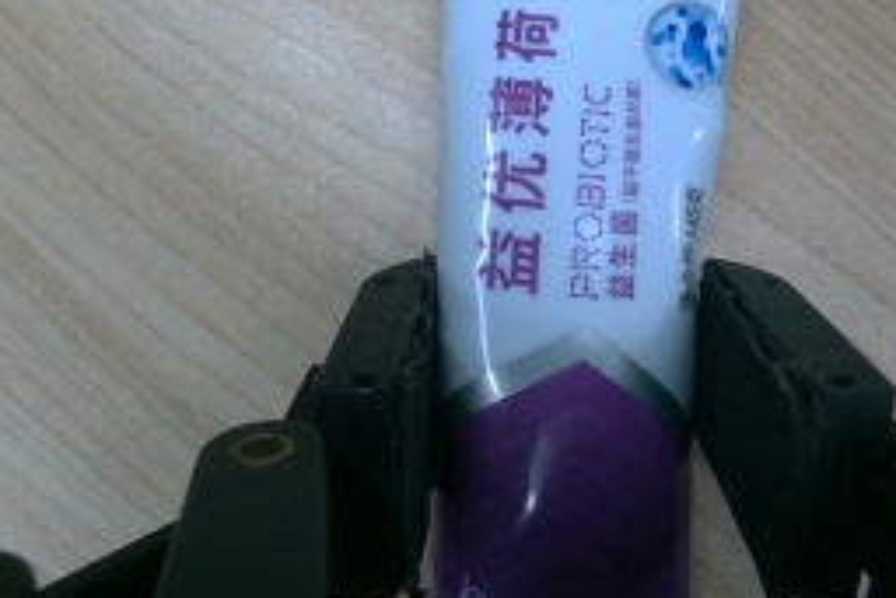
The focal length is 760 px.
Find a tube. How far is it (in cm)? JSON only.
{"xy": [593, 1], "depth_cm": 10.3}
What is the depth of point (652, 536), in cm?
8.0
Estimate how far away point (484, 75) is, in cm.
10.0
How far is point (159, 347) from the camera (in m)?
0.112
